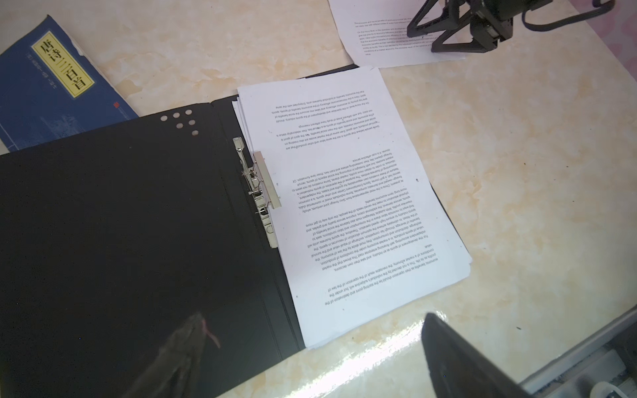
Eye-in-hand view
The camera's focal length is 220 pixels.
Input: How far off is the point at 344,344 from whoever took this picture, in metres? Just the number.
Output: 0.242
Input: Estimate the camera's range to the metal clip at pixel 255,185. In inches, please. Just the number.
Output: 10.8
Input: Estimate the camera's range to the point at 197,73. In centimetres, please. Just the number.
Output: 31.6
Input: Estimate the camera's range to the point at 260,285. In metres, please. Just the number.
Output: 0.243
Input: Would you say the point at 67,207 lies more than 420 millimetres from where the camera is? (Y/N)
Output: N
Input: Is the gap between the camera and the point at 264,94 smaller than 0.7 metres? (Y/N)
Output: Y
